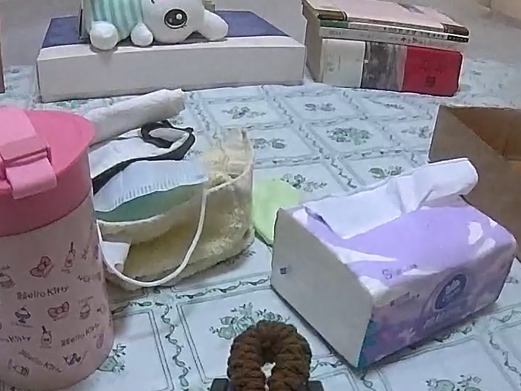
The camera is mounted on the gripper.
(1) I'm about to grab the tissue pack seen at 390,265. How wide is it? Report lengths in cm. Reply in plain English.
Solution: 10.1 centimetres
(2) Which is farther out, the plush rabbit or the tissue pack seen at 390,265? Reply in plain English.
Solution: Farther: the plush rabbit
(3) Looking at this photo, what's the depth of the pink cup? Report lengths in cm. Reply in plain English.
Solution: It's roughly 20.5 centimetres from the lens.
